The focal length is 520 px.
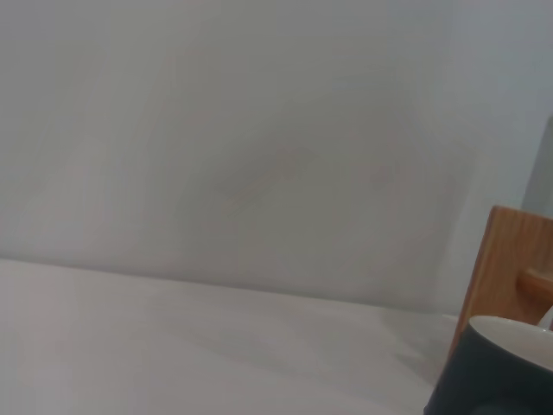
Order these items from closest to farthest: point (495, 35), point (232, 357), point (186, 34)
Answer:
point (232, 357)
point (186, 34)
point (495, 35)

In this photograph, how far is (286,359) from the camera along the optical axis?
0.385 metres

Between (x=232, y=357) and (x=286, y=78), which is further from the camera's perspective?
(x=286, y=78)

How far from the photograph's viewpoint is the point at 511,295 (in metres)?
0.376

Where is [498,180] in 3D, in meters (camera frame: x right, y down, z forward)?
(0.269, -0.035, 0.629)

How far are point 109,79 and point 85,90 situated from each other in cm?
2.1

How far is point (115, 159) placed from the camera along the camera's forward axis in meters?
0.464

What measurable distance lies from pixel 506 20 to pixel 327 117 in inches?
9.11

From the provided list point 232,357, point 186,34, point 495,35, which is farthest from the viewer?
point 495,35

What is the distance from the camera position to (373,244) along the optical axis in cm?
58.9

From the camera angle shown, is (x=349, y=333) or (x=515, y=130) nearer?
(x=349, y=333)

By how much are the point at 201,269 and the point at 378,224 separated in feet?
0.662

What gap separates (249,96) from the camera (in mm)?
491

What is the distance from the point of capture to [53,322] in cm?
35.2

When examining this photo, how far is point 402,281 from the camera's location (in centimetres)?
61.6

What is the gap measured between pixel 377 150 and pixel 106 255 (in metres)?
0.292

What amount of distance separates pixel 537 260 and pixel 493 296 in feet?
0.132

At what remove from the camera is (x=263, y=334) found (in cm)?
42.3

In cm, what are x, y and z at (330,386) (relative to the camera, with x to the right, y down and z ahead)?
(4.0, 11.9, 35.7)

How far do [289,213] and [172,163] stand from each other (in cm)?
13.1

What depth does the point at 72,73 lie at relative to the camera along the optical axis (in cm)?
43.3

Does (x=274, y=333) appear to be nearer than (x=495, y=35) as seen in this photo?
Yes

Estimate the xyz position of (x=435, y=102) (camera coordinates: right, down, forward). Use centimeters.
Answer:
(17.6, -11.5, 56.7)
